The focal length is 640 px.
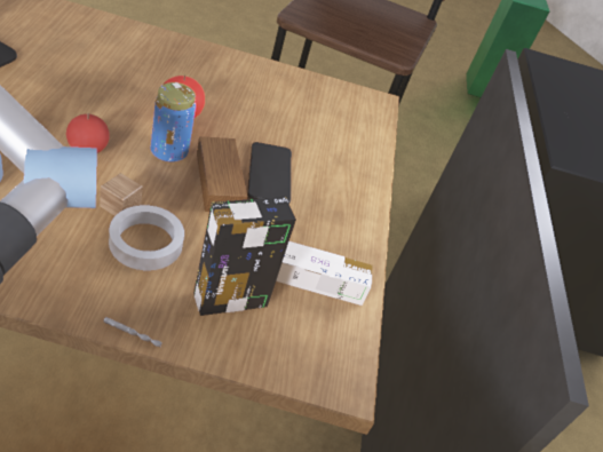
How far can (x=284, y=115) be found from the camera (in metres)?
1.191

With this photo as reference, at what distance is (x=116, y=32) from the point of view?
4.124ft

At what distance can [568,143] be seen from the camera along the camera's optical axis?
1.565m

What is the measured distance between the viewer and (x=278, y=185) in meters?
1.029

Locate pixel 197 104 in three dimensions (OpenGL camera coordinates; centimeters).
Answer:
(-17.6, 20.4, -106.6)

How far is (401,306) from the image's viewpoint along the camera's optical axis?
1.484 m

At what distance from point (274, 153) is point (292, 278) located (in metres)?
0.282

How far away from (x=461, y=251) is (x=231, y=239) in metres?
0.565

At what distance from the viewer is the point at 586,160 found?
1527 mm

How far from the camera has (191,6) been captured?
2.785 meters

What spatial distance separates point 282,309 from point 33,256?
0.335 meters

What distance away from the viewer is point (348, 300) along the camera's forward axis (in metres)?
0.898

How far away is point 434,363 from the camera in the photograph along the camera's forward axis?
44.53 inches

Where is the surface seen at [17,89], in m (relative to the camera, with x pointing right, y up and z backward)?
(-0.482, 0.231, -1.055)

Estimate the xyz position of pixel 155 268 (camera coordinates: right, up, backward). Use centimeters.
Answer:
(-19.8, -5.7, -85.3)
